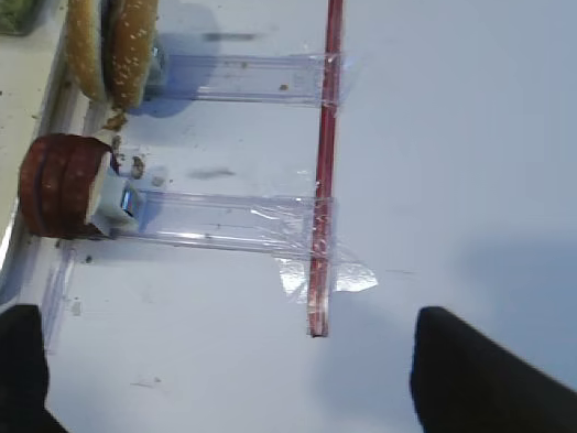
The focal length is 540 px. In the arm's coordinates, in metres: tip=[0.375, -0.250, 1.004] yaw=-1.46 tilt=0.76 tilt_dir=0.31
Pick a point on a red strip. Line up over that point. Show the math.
Red strip: pixel (318, 287)
Where the gripper would land: (293, 380)
Error right in the image ~ 0.017 m
Error up in the image ~ 0.052 m
Image right, in the arm's axes = (cos(yaw), sin(yaw)) = (cos(-1.46), sin(-1.46)) = (0.111, -0.994)
Image up, in the arm's axes = (-sin(yaw), cos(yaw)) = (0.994, 0.111)
Move = error right * image right + error up * image up = 0.017 * (0.111, -0.994) + 0.052 * (0.994, 0.111) = (0.054, -0.011) m
Goal = tip + move = (0.375, -0.250) + (0.054, -0.011) = (0.429, -0.261) m
Length of the move = sqrt(0.054**2 + (-0.011)**2) = 0.055 m
Lined up to begin with (within 0.02 m)? 0.055 >= 0.02, so no
